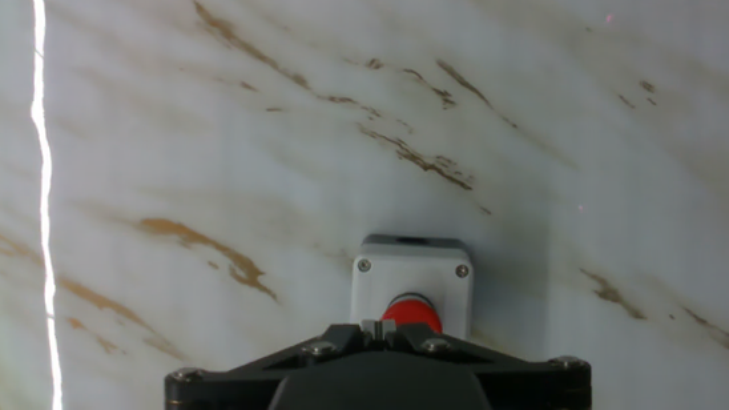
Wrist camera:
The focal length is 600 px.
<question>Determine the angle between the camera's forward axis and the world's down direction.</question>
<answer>9 deg</answer>
